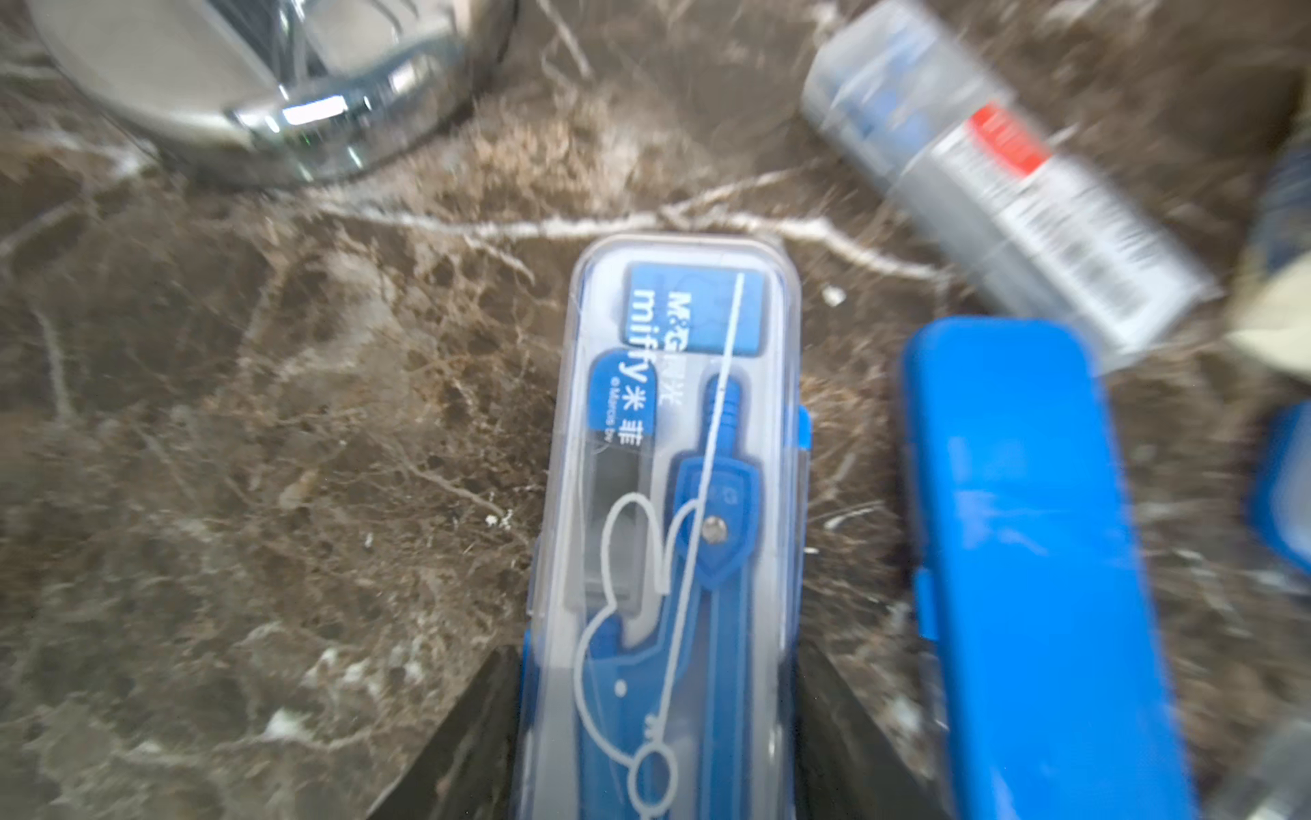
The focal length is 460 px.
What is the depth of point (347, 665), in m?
0.12
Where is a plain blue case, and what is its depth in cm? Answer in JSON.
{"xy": [1029, 568], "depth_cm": 11.2}
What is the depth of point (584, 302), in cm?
9.8
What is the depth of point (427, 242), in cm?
14.3
